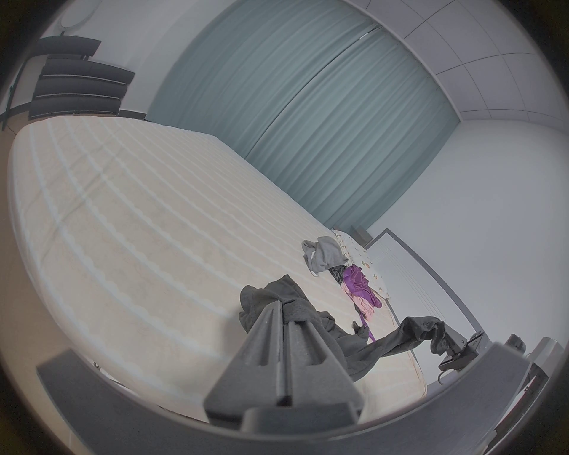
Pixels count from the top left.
Query: Which is further off, the point at <233, 314> or the point at <408, 237>?
Result: My answer is the point at <408, 237>.
Query: Which is further off, the point at <253, 230> or the point at <214, 312>?
Result: My answer is the point at <253, 230>.
Query: Which is further off, the point at <206, 226> or the point at <368, 161>?
Result: My answer is the point at <368, 161>.
Query: depth of the point at <418, 169>
Report lengths in centimetres.
Result: That's 148.0 centimetres.
